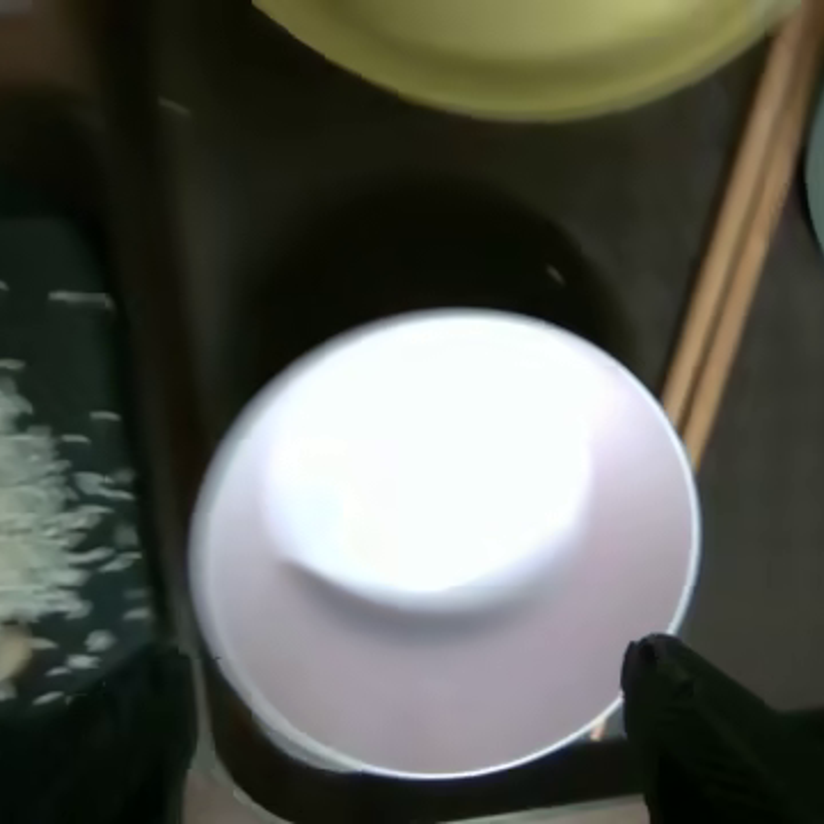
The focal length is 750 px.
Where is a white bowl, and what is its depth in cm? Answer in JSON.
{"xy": [447, 536], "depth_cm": 22.3}
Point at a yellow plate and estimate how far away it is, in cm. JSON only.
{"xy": [486, 58], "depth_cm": 19.0}
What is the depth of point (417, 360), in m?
0.202
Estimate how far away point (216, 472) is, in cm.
16.6
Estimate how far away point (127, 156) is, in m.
0.189
